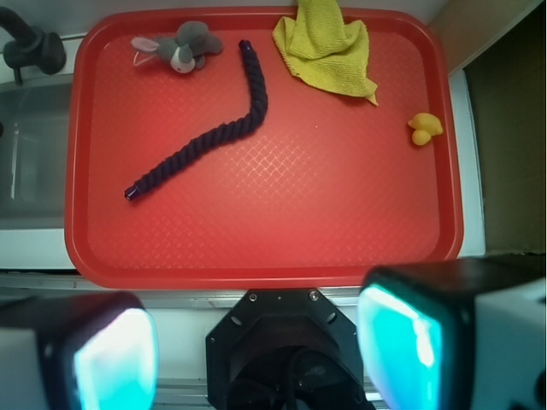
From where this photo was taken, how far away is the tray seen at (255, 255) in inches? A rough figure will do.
11 inches
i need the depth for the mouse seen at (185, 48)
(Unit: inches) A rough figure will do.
11 inches
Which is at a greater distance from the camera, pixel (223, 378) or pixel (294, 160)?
Pixel (294, 160)
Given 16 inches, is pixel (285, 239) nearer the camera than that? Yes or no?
Yes
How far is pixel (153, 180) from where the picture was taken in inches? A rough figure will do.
11 inches
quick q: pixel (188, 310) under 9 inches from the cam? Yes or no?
No
